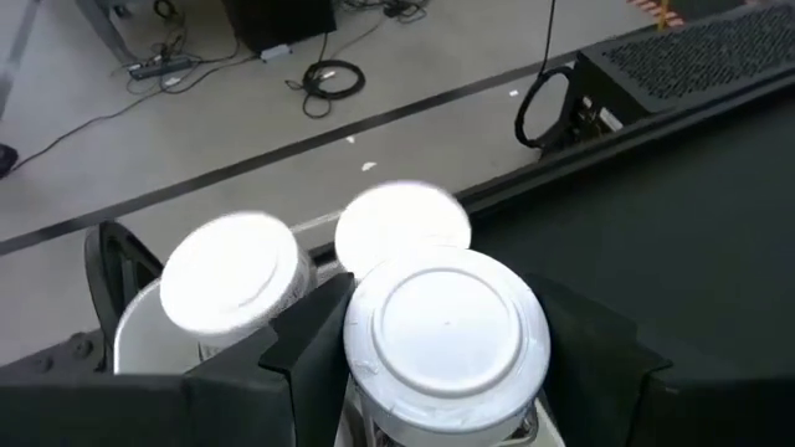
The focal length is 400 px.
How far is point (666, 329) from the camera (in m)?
0.218
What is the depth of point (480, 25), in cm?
211.1
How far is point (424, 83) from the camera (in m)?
1.833
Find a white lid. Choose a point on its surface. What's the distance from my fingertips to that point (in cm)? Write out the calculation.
Where the fingertips would meet: pixel (438, 298), depth ~ 11.0 cm
White lid: pixel (445, 333), depth ~ 8.6 cm
Forward = object depth - fingertip depth = 8.6 - 11.0 = -2.4 cm
Right of the fingertips ~ -0.1 cm
Down from the fingertips ~ 0.3 cm
Distance = sqrt(forward**2 + right**2 + down**2) = sqrt((-2.4)**2 + (-0.1)**2 + 0.3**2) = 2.4 cm
